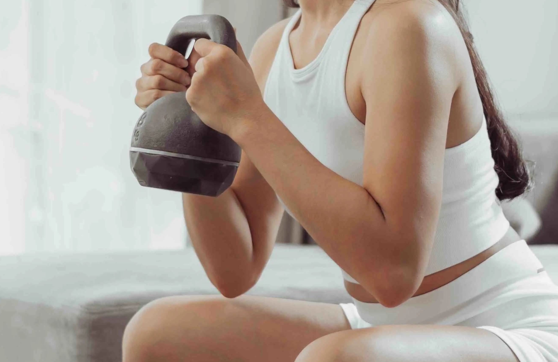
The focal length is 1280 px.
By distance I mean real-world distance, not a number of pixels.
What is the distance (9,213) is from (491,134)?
1566mm

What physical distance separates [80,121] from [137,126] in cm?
162

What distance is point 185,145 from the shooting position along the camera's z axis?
4.01ft

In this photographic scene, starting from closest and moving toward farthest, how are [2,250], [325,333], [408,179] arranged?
[408,179]
[325,333]
[2,250]

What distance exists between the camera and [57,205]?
9.31ft

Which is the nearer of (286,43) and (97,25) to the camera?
(286,43)

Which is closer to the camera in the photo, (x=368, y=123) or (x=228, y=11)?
(x=368, y=123)

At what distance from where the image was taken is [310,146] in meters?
1.36

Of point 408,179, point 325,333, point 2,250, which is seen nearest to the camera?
point 408,179

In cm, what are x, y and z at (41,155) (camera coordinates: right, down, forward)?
(-52, -5, 281)

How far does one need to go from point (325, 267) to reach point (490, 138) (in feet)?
2.33

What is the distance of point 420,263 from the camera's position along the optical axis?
119 cm

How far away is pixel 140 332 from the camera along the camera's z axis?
1390 millimetres

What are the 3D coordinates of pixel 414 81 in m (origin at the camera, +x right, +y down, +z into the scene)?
(0.13, -0.09, 1.20)

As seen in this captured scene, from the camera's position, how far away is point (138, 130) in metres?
1.25

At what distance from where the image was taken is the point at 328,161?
1337 mm

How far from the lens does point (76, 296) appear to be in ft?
5.97

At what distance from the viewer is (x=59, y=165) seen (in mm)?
2838

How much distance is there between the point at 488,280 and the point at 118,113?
1.68 metres

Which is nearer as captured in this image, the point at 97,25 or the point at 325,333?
the point at 325,333

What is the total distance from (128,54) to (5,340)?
1099 millimetres

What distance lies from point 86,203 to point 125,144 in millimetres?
158

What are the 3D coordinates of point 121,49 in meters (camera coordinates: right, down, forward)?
(-0.36, -0.30, 2.91)
